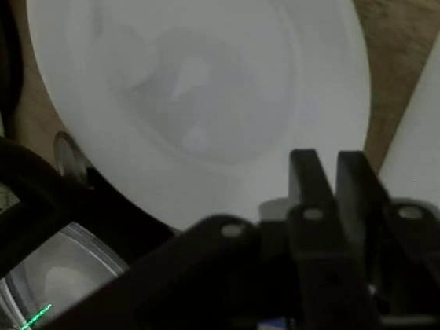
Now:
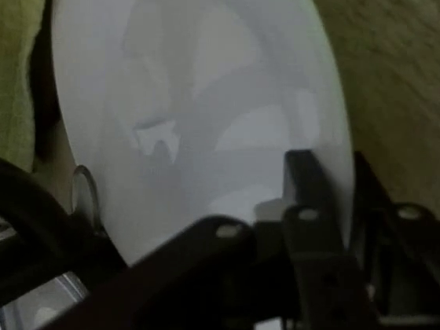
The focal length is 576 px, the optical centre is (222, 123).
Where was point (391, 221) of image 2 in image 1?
on the gripper
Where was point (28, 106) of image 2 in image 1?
out of view
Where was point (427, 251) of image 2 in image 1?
on the gripper
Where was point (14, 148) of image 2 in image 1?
out of view
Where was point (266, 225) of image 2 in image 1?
on the gripper
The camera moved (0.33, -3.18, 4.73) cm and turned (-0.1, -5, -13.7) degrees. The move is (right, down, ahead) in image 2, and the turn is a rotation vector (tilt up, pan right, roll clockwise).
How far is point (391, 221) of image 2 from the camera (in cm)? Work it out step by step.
Match in image 1: it moves with the camera, so can't triangulate
Depth ≈ 12.5 cm
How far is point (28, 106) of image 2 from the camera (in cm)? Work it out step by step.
Match in image 1: out of view, so can't triangulate
Depth ≈ 29.2 cm
